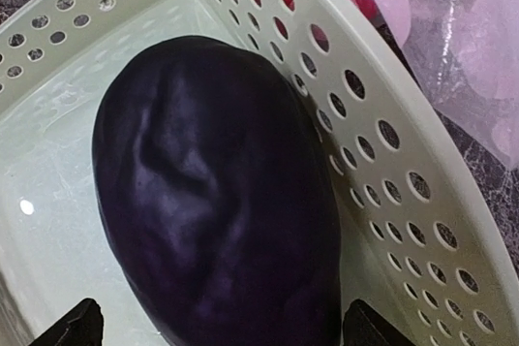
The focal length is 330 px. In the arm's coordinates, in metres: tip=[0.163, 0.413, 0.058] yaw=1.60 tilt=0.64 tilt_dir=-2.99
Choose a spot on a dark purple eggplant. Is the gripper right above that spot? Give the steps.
Dark purple eggplant: pixel (212, 210)
Spot straight below the gripper: (223, 321)
Offset right in the image: about 0.000 m
Offset up in the image: about 0.034 m
Image right, in the arm's axes = (cos(yaw), sin(yaw)) = (cos(1.60), sin(1.60)) = (-0.029, 1.000)
Image up, in the arm's axes = (-sin(yaw), cos(yaw)) = (-1.000, -0.029)
Move = offset right * image right + offset up * image up = 0.000 * (-0.029, 1.000) + 0.034 * (-1.000, -0.029) = (-0.034, -0.001) m
Goal = tip + move = (0.163, 0.413) + (-0.034, -0.001) = (0.129, 0.412) m
Length of the move = sqrt((-0.034)^2 + (-0.001)^2) = 0.034 m
Lined up (within 0.02 m)? 0.034 >= 0.02, so no
